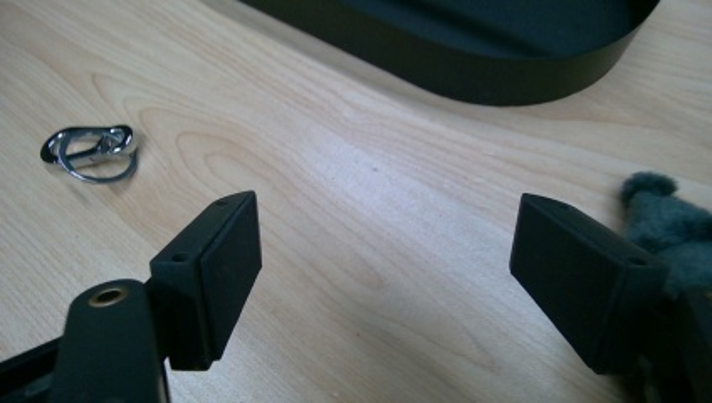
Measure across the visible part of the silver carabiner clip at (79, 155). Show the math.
Actual span ≈ 4.4 cm
Edges: (42, 158), (136, 152)
Span in the image = √((136 − 42)² + (158 − 152)²) = 94 px
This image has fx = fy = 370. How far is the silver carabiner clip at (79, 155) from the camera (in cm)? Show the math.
Depth = focal length × actual span / span in the image = 370 × 4.4 / 94 = 17.3 cm
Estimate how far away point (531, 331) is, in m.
0.131
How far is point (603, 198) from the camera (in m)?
0.153
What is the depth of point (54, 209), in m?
0.167
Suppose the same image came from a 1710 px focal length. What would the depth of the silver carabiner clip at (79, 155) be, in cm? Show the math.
Depth = focal length × actual span / span in the image = 1710 × 4.4 / 94 = 80.0 cm
